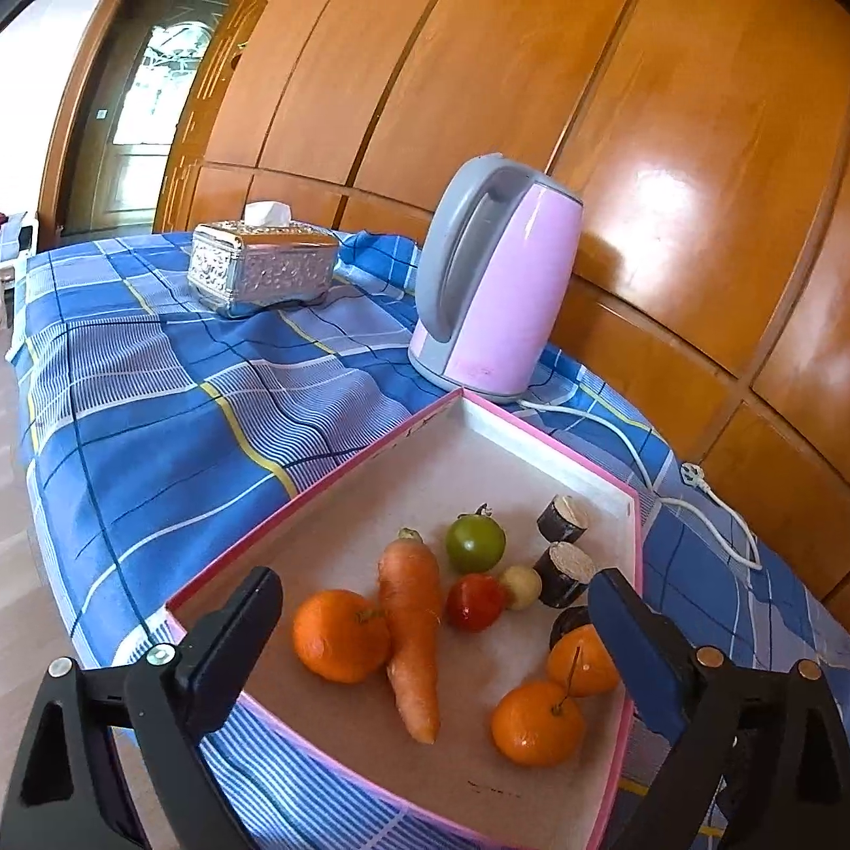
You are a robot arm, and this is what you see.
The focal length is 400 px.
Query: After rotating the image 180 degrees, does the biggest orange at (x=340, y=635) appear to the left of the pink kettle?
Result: no
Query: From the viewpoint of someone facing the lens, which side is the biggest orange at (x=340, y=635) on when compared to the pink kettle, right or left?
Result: right
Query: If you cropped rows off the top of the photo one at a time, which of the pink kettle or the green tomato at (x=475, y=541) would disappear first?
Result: the pink kettle
